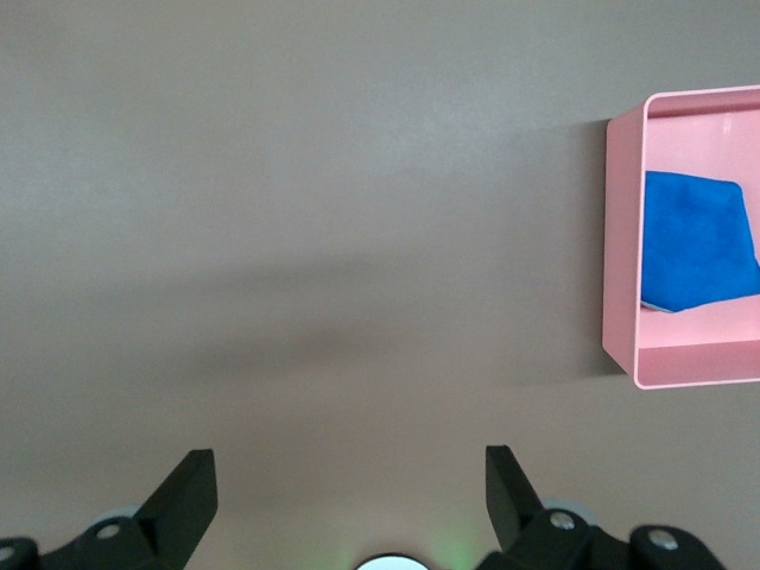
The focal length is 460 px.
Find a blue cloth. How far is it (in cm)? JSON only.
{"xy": [701, 260], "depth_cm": 55.5}
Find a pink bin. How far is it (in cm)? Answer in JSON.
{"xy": [701, 133], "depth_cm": 56.1}
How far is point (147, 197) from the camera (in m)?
0.589
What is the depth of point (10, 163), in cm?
58.3
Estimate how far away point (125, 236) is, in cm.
60.0
